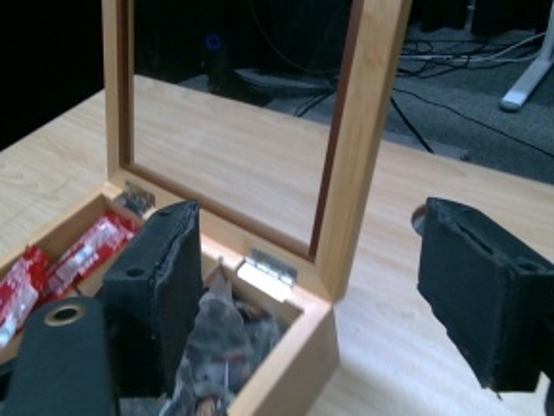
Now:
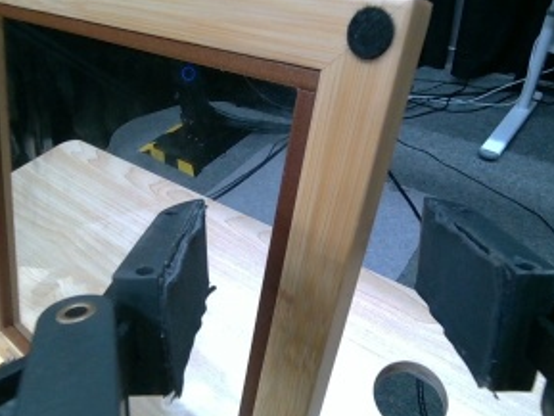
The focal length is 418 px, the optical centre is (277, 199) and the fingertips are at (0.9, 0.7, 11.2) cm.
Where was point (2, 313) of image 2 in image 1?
[123, 155]
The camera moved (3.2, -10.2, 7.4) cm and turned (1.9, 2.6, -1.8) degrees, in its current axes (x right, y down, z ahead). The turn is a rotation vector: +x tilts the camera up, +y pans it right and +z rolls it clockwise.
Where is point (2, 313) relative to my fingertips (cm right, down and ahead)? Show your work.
Same point in image 1: (123, 155)
Lens distortion: small
Corrected for the turn = (123, 155) rotated by (-1.9, -2.6, 1.8) degrees = (103, 163)
Shift in y = 163 − 313 = -150 px
Pixels from centre = 163 − 199 = -36 px
Depth = (focal length × move down − pixels from centre × move ahead) ÷ shift = (418 × (-10.2) − (-36) × 7.4) ÷ (-150) = (-4263.6 − (-266.4)) ÷ (-150) = -3997.2 ÷ (-150) = 26.6 cm
Right of the camera ≈ -17.6 cm
Down from the camera ≈ 7.4 cm
From the fingertips = (right, down, depth) − fingertips = (-17.6, 7.4, 26.6) − (0.9, 0.7, 11.2) = (-18.5, 6.7, 15.4) cm
Would closing now pinch that exact spot? no
